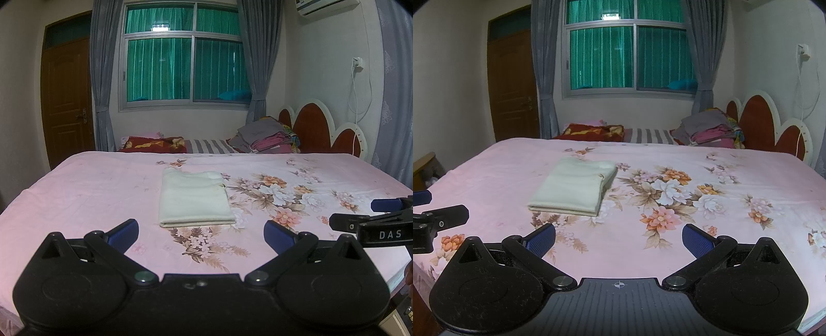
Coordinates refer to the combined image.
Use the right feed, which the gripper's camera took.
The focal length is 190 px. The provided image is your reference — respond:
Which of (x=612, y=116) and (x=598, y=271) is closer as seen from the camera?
(x=598, y=271)

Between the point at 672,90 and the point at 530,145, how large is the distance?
177.1 cm

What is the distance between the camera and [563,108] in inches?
83.97

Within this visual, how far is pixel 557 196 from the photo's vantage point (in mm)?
384

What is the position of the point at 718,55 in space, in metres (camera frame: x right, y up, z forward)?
(1.115, 1.403, 1.639)

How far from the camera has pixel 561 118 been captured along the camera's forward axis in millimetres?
2184

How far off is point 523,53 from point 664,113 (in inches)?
74.83

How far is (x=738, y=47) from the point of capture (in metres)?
1.48

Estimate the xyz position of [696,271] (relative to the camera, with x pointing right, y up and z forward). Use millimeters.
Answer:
(28, -34, 61)

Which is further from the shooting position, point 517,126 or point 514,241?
point 517,126

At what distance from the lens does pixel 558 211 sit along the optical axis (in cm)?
36.2

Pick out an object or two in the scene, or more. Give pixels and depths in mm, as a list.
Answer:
- pink floral bedsheet (671,202): 400 mm
- headboard (759,122): 1291 mm

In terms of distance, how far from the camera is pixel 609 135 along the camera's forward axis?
153.7cm

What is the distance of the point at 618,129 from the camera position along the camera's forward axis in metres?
1.64

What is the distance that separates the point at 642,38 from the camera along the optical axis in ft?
5.78

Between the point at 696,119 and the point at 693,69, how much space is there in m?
0.69

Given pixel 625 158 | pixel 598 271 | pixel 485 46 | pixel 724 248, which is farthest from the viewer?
pixel 485 46

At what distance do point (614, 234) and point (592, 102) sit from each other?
6.764 ft
